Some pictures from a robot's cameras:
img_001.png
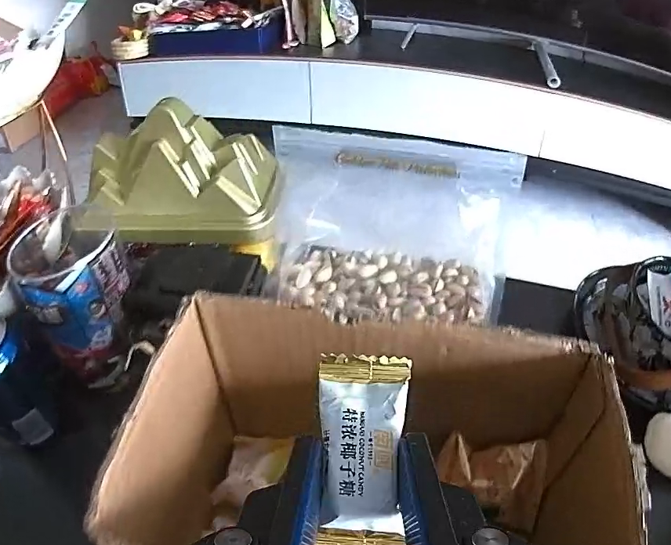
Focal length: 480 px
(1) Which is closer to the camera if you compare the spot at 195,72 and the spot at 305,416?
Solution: the spot at 305,416
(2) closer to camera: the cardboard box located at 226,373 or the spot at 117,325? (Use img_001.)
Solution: the cardboard box located at 226,373
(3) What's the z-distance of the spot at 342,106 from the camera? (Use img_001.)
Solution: 1279 millimetres
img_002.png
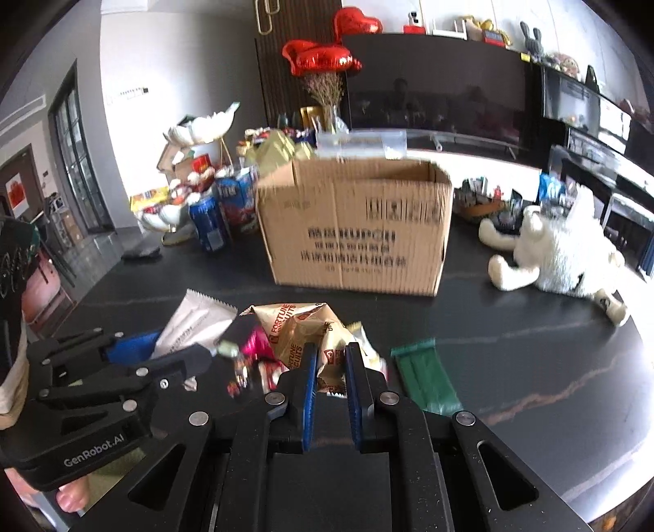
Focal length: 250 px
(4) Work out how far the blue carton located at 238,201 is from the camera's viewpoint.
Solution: 466 millimetres
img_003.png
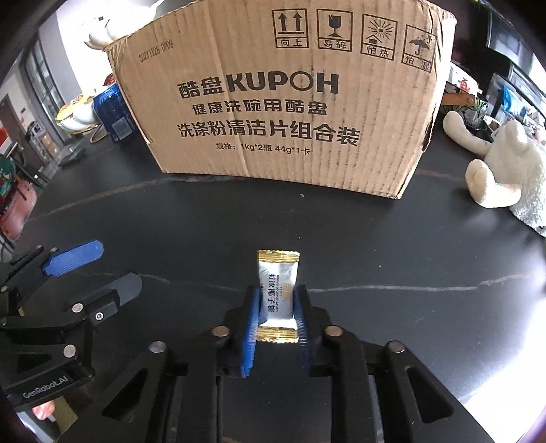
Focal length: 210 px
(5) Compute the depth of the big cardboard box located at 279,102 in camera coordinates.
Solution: 107 millimetres
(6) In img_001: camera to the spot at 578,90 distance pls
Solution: 1092 millimetres
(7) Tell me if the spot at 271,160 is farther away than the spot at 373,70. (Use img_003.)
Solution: yes
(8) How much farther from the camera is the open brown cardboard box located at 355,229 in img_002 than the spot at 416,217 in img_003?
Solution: 135 millimetres
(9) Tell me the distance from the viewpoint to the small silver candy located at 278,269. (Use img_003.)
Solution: 121 millimetres
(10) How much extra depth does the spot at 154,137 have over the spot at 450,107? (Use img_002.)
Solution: 468 millimetres
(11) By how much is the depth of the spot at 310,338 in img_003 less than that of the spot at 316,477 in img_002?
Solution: 97 millimetres
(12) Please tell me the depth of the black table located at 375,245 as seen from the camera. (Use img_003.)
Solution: 140 millimetres
